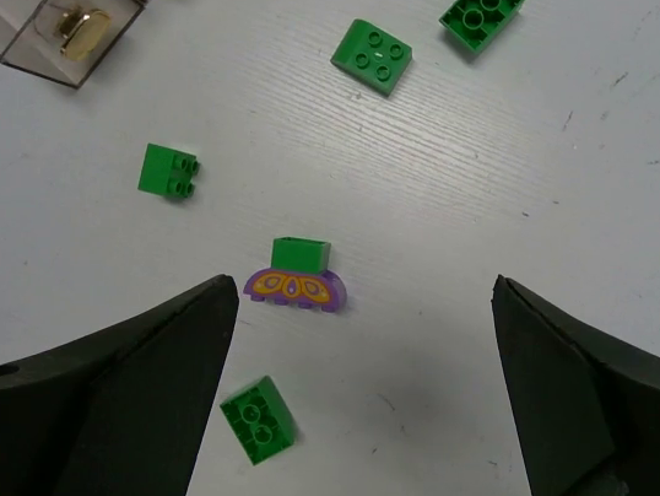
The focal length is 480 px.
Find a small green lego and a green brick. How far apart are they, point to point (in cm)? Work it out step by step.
Small green lego: at (259, 418), depth ≈ 32.1 cm
Green brick: at (368, 54), depth ≈ 30.9 cm
Difference in the image plane ≈ 25.0 cm
Depth difference = 32.1 − 30.9 = 1.2 cm
Distance = √(difference in the image plane² + depth difference²) = √(25.0² + 1.2²) = 25.0 cm
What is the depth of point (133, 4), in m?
0.328
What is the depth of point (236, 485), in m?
0.347
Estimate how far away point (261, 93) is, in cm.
33.7
